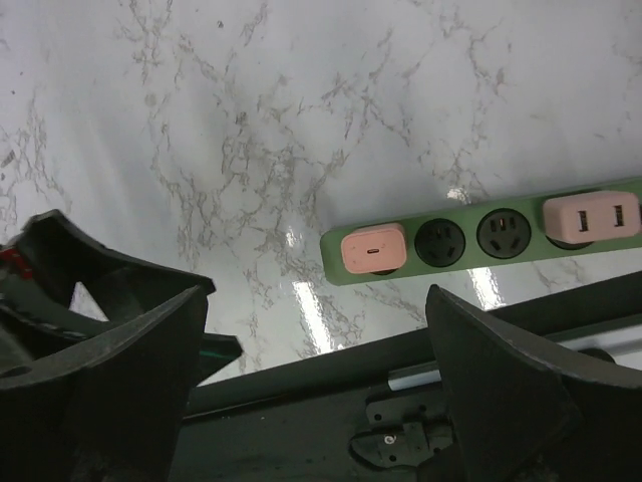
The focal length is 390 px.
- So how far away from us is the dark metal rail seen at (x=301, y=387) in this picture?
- 37.8cm.
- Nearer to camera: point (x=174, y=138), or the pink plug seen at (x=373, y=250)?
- The pink plug seen at (x=373, y=250) is closer.
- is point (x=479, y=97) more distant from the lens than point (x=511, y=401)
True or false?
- True
